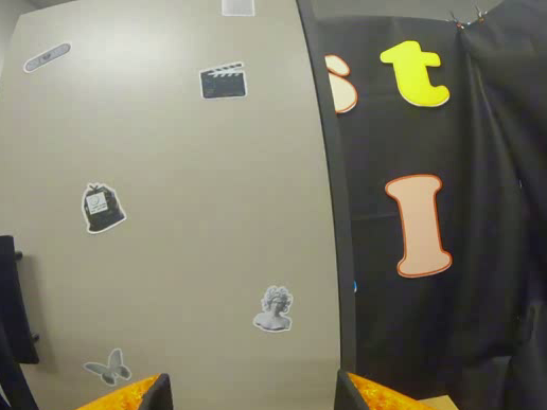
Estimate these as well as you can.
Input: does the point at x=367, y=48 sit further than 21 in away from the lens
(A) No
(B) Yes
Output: B
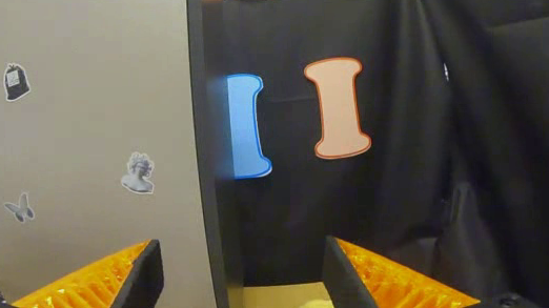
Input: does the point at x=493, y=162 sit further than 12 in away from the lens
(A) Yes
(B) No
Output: A
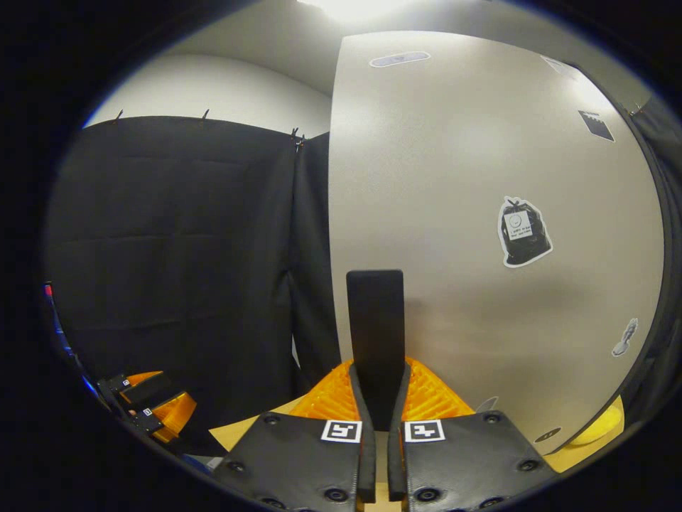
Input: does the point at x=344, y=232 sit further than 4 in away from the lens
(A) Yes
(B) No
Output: A
